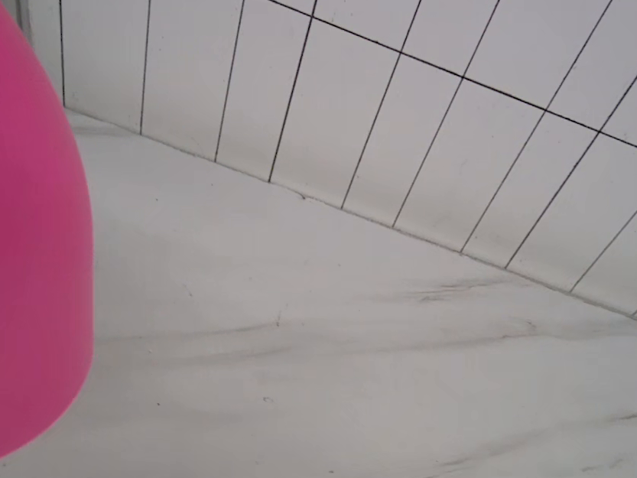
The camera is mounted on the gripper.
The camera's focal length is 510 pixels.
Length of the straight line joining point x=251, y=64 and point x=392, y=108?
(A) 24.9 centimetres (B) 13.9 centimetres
(B) 13.9 centimetres

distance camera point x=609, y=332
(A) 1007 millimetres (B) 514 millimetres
(B) 514 millimetres

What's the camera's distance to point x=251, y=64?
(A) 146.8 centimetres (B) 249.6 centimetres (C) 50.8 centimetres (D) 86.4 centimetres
(C) 50.8 centimetres

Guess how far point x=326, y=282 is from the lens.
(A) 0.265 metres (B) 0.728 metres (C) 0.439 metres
(C) 0.439 metres

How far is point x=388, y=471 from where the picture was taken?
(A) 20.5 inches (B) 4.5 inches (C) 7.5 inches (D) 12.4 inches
(D) 12.4 inches

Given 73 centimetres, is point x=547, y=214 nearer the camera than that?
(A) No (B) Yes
(B) Yes

